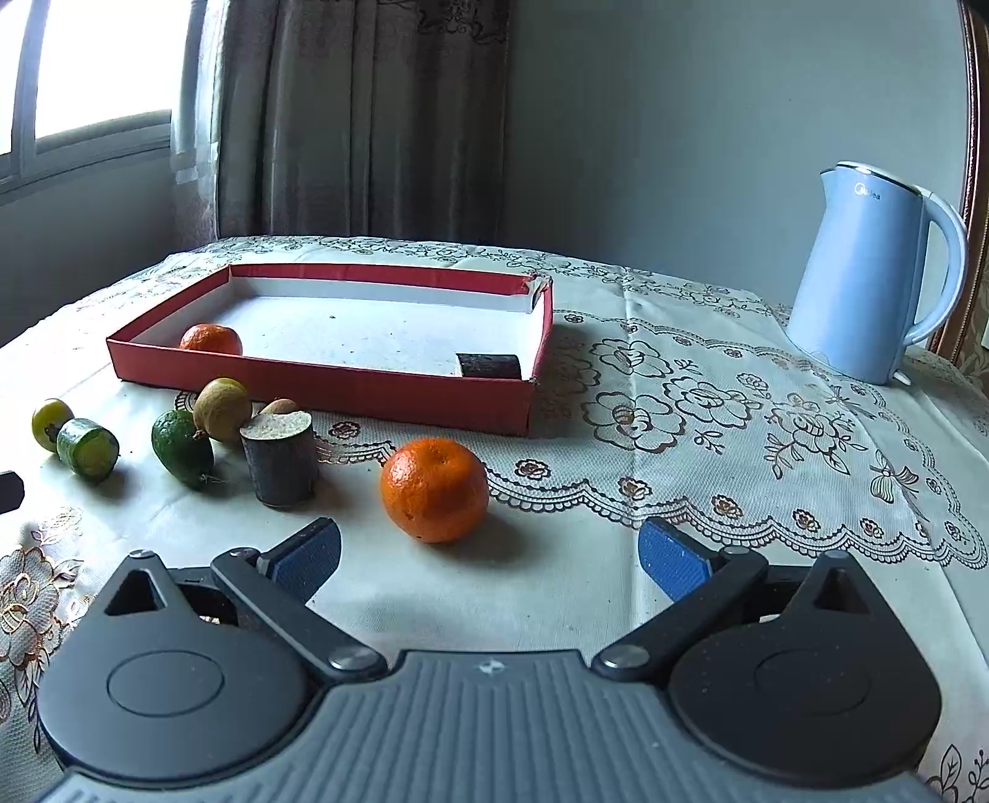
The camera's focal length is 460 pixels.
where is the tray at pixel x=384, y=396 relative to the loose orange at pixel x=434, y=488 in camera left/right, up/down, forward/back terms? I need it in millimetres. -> Left by 36mm, up by 37mm, forward by 75mm
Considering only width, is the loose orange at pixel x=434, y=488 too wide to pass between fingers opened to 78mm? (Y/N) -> N
